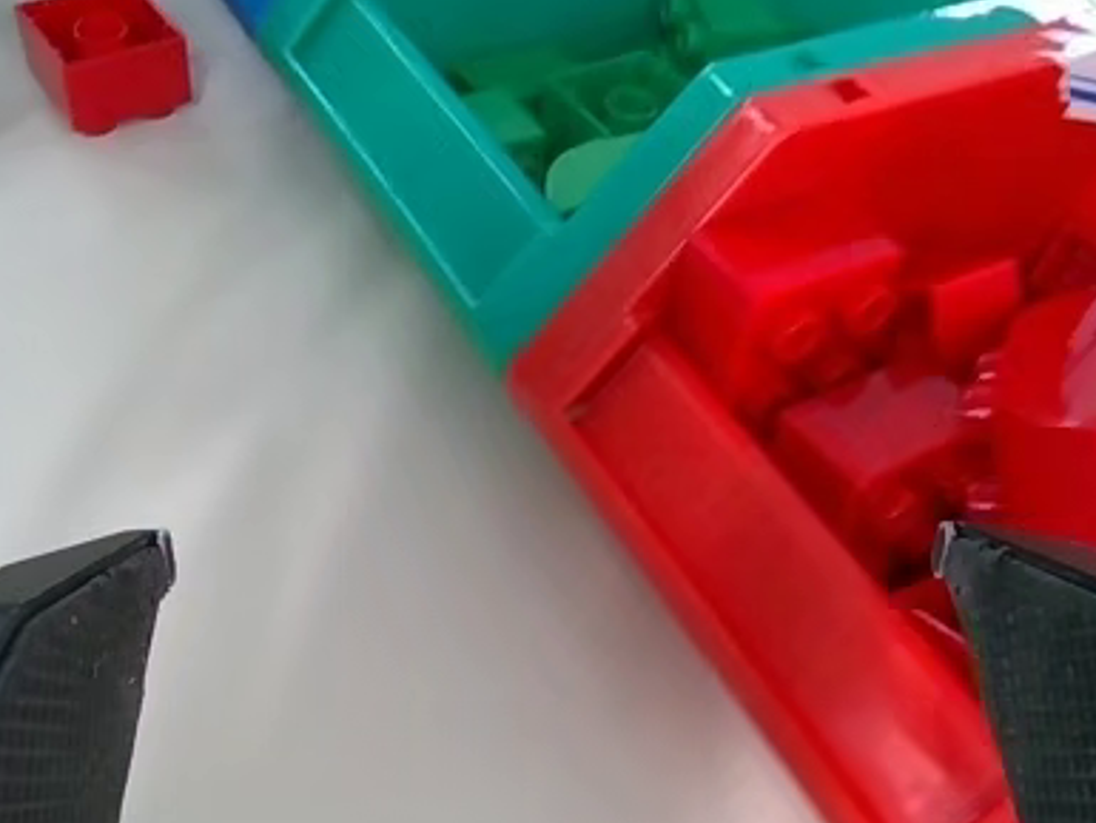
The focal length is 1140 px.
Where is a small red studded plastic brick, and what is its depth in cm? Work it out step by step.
Location: (109, 58)
Edges: (35, 76), (180, 35)
Apparent span = sqrt((180 - 35)^2 + (76 - 35)^2) = 151 px
Actual span ≈ 3.8 cm
Depth = focal length * actual span / apparent span = 1140 * 3.8 / 151 = 28.7 cm
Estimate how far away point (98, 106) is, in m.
0.285
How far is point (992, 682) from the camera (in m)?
0.096
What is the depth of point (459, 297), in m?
0.219
